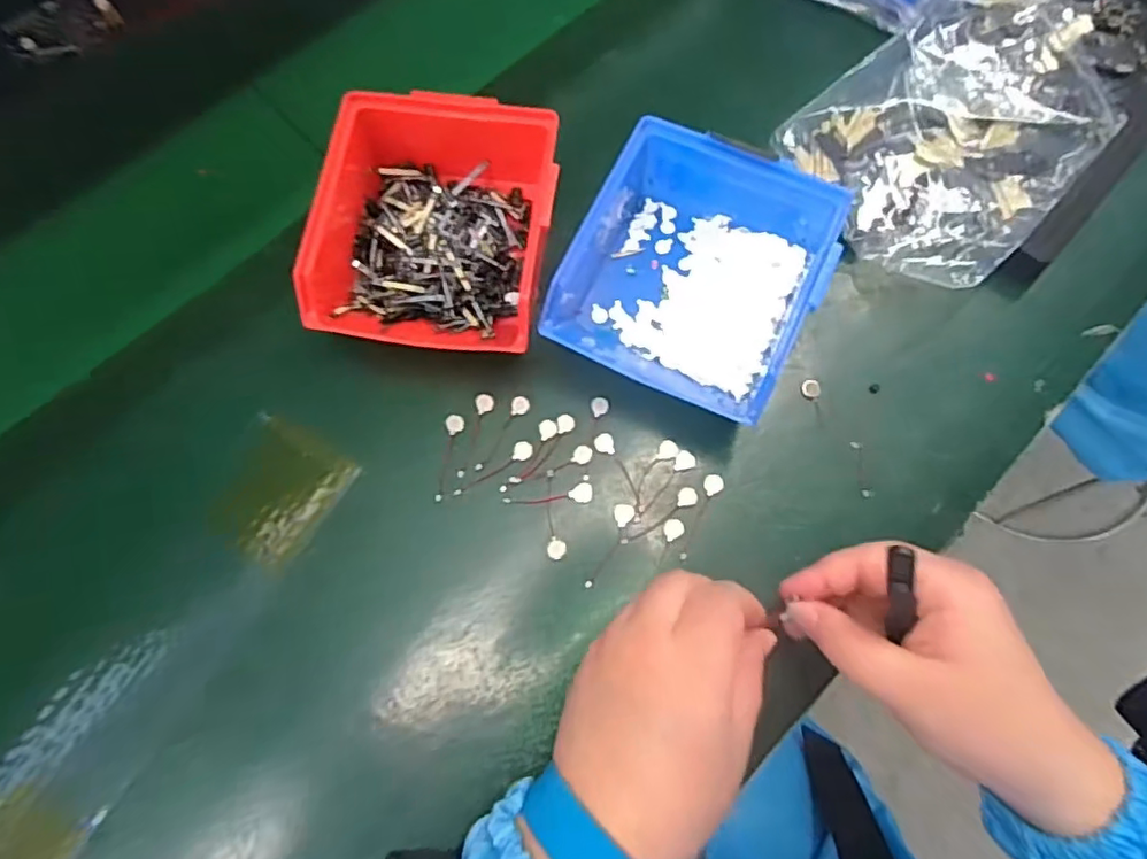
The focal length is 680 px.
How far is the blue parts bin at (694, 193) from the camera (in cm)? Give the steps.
Edge pixels: (750, 152), (639, 384)
Actual span ≈ 14.1 cm
Apparent span = sqrt((750 - 639)^2 + (384 - 152)^2) = 257 px
Distance from the camera = focal length * actual span / apparent span = 680 * 14.1 / 257 = 37.3 cm
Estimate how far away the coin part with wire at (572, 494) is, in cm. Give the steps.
Edge pixels: (503, 498), (593, 497)
Actual span ≈ 4.8 cm
Apparent span = sqrt((593 - 503)^2 + (498 - 497)^2) = 90 px
Distance from the camera = focal length * actual span / apparent span = 680 * 4.8 / 90 = 36.3 cm
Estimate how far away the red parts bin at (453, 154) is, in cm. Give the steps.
Edge pixels: (306, 218), (552, 218)
Actual span ≈ 13.9 cm
Apparent span = 552 - 306 = 246 px
Distance from the camera = focal length * actual span / apparent span = 680 * 13.9 / 246 = 38.4 cm
